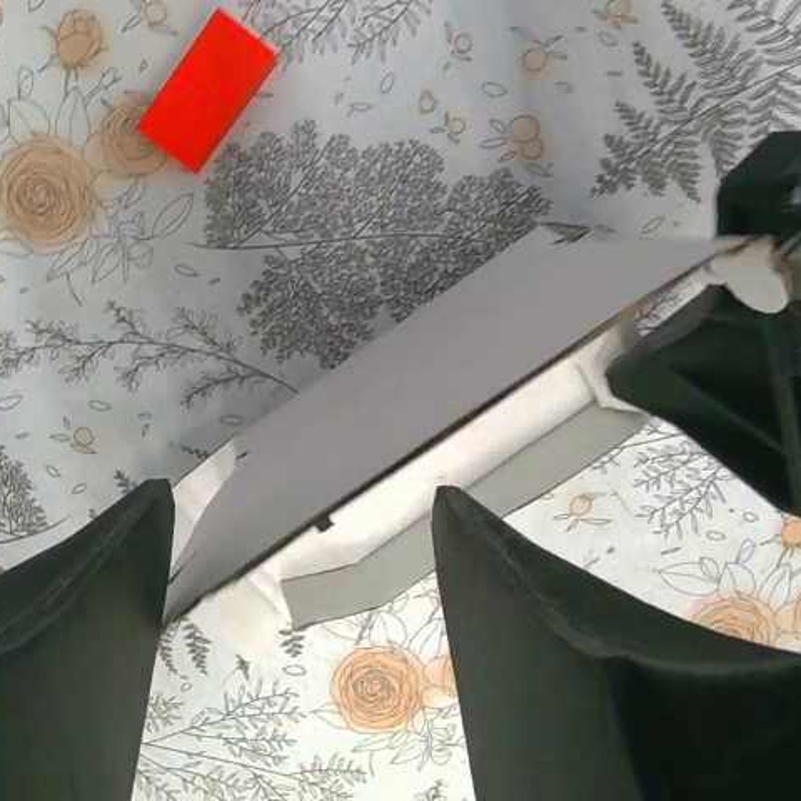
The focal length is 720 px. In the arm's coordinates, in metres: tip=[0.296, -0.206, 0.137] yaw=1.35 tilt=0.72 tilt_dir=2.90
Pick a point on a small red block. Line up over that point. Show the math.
Small red block: at (202, 99)
Where the gripper would land: (305, 417)
Gap right in the image ≈ -0.037 m
Gap up in the image ≈ 0.109 m
Image right, in the arm's axes = (cos(yaw), sin(yaw)) = (cos(1.35), sin(1.35)) = (0.219, 0.976)
Image up, in the arm's axes = (-sin(yaw), cos(yaw)) = (-0.976, 0.219)
Move = gap right × image right + gap up × image up = -0.037 × (0.219, 0.976) + 0.109 × (-0.976, 0.219) = (-0.114, -0.012) m
Goal = tip + move = (0.296, -0.206) + (-0.114, -0.012) = (0.182, -0.218) m
Length of the move = √((-0.114)² + (-0.012)²) = 0.115 m
Lined up before moving (within 0.02 m)? 0.115 ≥ 0.02, so no
